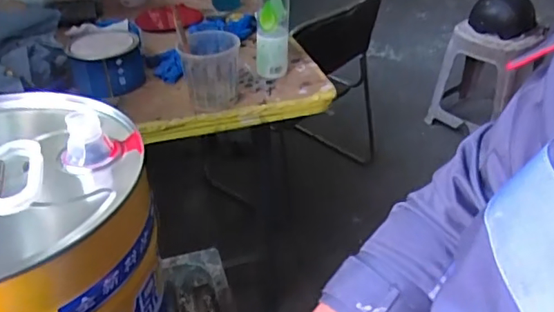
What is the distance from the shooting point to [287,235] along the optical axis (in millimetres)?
1792

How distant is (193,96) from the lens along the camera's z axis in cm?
93.8

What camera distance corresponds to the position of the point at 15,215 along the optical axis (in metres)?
0.391

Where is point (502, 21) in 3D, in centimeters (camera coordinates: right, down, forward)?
(80.8, -48.2, 190.3)

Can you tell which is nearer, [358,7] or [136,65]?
[136,65]

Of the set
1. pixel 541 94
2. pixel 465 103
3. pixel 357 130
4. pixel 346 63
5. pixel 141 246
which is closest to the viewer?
pixel 541 94

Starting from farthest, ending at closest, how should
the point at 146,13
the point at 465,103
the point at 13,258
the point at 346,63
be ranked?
the point at 465,103 > the point at 346,63 > the point at 146,13 > the point at 13,258

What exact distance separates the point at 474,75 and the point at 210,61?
1.806 metres

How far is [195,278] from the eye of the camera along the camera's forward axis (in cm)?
76.0

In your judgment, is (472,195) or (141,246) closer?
(472,195)

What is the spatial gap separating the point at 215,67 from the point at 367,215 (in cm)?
120.2

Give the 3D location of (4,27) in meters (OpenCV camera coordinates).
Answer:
(-0.538, -0.254, 1.039)

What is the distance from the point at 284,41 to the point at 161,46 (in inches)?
14.88

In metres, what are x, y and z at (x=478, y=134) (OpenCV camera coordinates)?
(0.145, -0.016, 0.383)

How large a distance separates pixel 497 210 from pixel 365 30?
4.714 feet

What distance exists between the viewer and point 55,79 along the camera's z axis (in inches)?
39.72

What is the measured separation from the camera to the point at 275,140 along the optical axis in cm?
197.2

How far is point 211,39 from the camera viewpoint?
0.980 meters

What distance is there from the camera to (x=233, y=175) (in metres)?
2.020

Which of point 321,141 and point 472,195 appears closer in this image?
point 472,195

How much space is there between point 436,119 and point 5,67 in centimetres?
174.8

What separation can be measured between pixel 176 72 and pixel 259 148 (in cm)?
94.6

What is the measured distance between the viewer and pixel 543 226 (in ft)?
0.841
